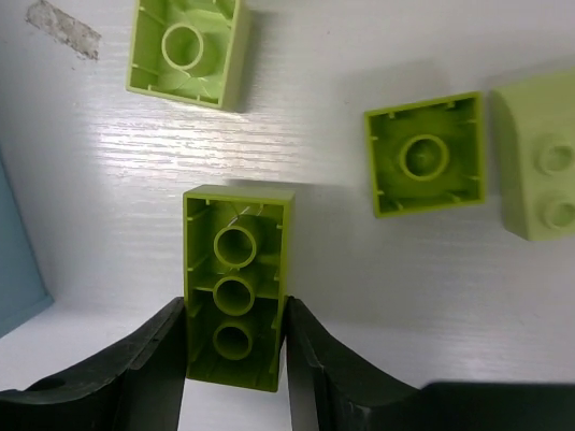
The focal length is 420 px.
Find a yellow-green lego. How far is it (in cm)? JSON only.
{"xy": [538, 112], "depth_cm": 11.8}
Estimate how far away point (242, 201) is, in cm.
12.5
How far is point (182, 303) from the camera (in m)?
0.135
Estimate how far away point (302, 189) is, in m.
0.152
